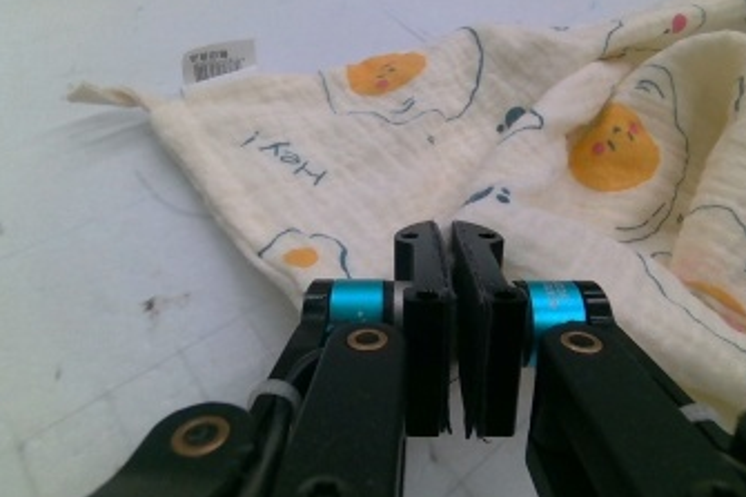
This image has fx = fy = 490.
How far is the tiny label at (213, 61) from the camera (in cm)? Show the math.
True size: about 3.2 cm
Endpoints: (182, 69), (254, 51)
Apparent size = sqrt((254 - 182)^2 + (69 - 51)^2) = 74 px
Distance = focal length * true size / apparent size = 490 * 3.2 / 74 = 21.2 cm
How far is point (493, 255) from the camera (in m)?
0.089
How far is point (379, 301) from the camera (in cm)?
8.2
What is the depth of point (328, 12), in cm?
24.6
